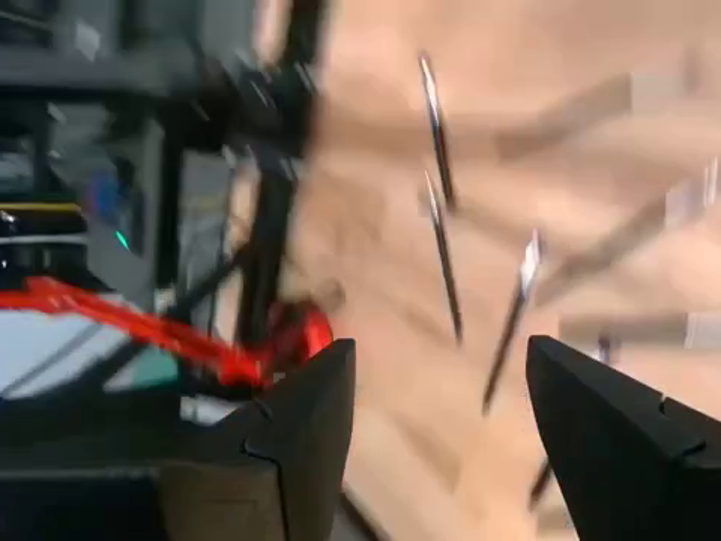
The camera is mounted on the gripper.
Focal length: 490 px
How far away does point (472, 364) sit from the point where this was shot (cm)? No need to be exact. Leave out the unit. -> 39
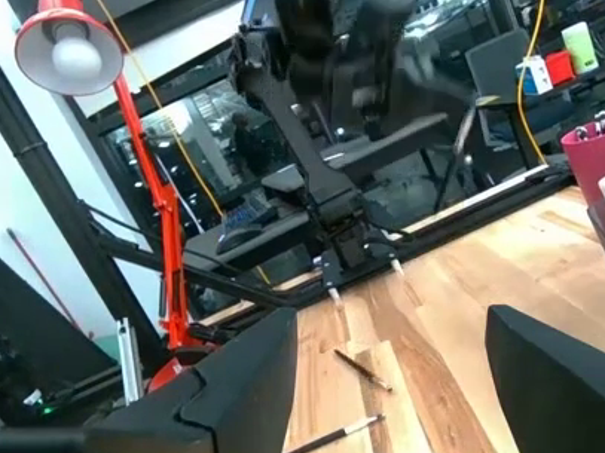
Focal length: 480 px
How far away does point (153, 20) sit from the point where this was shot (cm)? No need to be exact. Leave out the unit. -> 365
